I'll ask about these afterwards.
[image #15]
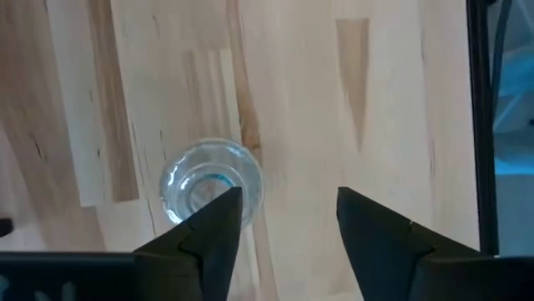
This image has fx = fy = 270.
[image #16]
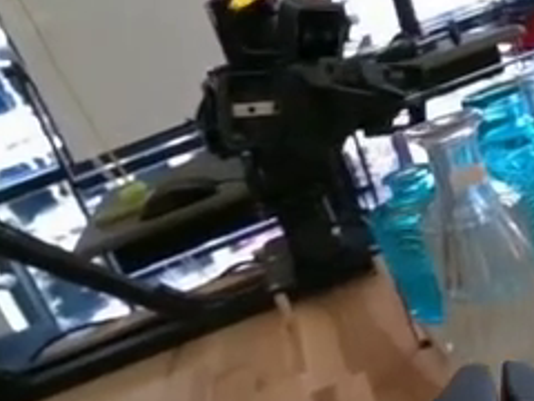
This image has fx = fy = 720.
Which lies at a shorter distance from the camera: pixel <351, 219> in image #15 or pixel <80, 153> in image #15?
That's pixel <351, 219> in image #15.
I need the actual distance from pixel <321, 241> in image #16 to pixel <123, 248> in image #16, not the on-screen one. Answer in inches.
About 18.2 inches, straight-line.
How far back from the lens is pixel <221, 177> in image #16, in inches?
Roughly 46.8 inches.
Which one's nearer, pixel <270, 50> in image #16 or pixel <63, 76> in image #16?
Pretty sure it's pixel <270, 50> in image #16.
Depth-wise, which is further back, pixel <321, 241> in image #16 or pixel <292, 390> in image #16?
Pixel <321, 241> in image #16 is the more distant one.
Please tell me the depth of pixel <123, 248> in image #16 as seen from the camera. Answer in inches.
The camera is 44.5 inches from pixel <123, 248> in image #16.
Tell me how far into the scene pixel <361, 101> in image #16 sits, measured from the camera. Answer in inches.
The camera is 22.3 inches from pixel <361, 101> in image #16.
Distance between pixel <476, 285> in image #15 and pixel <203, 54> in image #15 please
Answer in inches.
roughly 8.6 inches
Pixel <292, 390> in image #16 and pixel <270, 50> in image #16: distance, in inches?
About 10.9 inches, straight-line.
